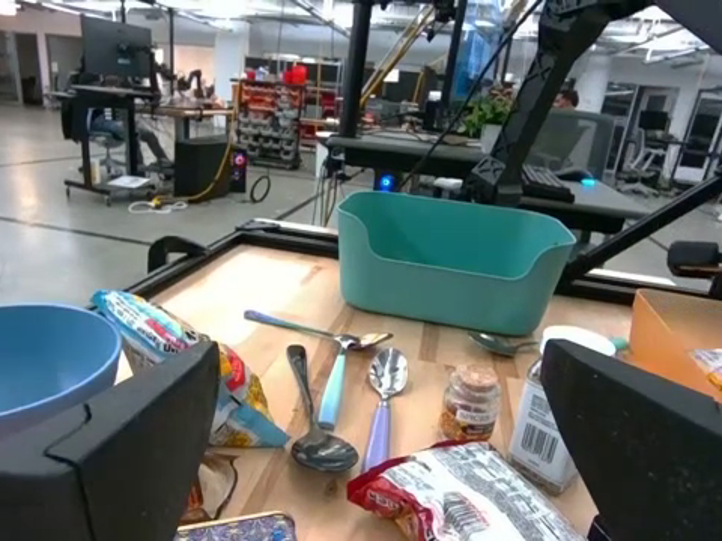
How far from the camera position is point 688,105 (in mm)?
4369

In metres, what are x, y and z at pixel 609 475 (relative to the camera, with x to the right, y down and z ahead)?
(0.044, 0.036, 0.087)

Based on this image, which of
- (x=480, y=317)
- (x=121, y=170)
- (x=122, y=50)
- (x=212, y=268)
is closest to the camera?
(x=480, y=317)

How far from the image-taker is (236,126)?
4740 millimetres

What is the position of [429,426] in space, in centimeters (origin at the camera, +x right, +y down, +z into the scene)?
(5.4, 12.4, 39.0)

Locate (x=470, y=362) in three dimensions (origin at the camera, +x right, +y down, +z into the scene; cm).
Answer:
(11.0, 9.4, 50.0)

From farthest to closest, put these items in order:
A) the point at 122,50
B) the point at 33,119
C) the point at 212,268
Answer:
the point at 33,119
the point at 122,50
the point at 212,268

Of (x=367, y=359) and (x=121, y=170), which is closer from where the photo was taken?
(x=367, y=359)

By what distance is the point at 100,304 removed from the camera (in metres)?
0.349

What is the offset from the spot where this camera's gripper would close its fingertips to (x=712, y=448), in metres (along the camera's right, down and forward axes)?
(0.042, 0.003, -0.044)

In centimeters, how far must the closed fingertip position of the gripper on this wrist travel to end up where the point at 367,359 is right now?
37.9

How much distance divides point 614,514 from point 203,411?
0.254 ft

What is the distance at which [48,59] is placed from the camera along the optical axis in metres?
5.270

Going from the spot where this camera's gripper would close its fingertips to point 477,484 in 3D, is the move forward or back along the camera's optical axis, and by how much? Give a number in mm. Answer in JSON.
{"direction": "forward", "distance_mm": 171}

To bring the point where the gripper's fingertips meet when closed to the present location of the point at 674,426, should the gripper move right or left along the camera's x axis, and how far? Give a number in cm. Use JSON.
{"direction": "right", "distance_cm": 4.1}

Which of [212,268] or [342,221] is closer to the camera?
[342,221]

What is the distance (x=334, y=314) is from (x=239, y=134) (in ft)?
14.999

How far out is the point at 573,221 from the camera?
1178 millimetres

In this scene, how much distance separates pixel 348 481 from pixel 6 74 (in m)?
7.099

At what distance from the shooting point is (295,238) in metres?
0.819

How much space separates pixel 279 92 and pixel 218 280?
4.349 m

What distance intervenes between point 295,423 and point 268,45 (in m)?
5.082

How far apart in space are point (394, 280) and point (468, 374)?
177 mm

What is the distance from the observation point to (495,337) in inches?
21.40

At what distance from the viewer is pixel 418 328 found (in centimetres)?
56.1

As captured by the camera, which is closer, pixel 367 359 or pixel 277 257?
pixel 367 359

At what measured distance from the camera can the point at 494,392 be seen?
36.5cm
